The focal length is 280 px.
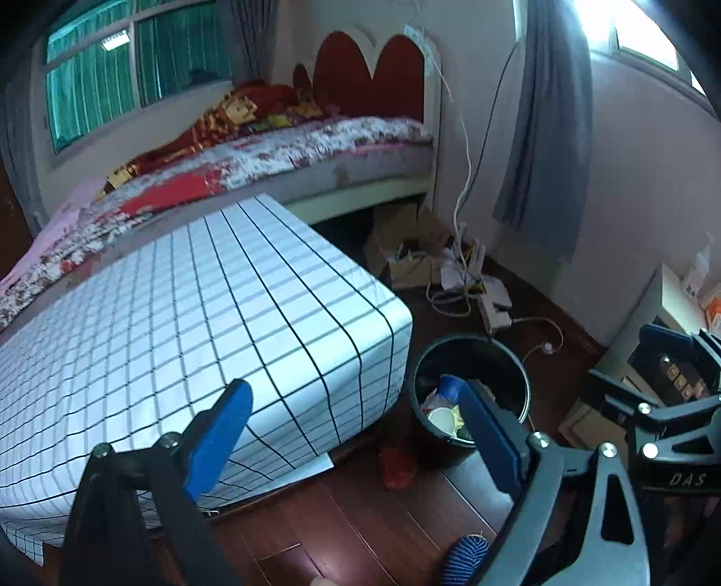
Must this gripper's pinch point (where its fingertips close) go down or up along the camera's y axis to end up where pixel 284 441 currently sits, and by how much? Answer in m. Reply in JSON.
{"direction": "down", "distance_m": 0.135}

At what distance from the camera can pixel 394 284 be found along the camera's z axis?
96.3cm

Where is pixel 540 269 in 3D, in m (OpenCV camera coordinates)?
(0.673, -0.133, 0.813)

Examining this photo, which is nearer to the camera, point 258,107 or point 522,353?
point 522,353

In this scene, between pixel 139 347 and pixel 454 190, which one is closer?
pixel 139 347

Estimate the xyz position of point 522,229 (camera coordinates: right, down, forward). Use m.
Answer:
(0.486, -0.220, 0.651)

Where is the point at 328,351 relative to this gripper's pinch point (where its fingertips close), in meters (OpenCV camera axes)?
(-0.024, 0.011, 0.148)

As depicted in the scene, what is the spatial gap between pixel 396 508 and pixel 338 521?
13.3 centimetres

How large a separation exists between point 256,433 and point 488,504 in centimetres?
56.4

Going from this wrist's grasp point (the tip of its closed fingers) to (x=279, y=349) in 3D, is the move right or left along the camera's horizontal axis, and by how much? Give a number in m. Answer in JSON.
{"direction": "left", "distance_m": 0.076}

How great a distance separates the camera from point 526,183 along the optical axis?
1.950 feet

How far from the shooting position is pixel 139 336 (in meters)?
0.312

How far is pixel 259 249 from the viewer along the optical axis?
17.06 inches

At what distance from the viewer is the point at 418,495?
0.503m

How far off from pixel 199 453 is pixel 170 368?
0.264 m

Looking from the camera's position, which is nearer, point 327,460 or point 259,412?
point 259,412

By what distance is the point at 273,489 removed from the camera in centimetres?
44.3

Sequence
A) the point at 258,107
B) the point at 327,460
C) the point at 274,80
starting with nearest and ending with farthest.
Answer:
the point at 327,460
the point at 258,107
the point at 274,80

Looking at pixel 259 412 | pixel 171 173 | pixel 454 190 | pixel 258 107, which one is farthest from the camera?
pixel 258 107

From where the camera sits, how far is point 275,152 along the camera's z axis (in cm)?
68.9

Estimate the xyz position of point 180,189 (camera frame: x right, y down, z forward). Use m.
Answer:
(-0.460, -0.314, 0.586)

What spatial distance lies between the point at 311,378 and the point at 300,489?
44.2cm

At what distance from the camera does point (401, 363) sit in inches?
14.10

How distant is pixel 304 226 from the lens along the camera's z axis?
1.554ft

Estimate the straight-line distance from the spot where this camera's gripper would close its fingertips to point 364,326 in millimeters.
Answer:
168

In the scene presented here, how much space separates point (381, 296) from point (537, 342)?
75.5 centimetres

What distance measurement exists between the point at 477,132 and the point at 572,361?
34.14 inches
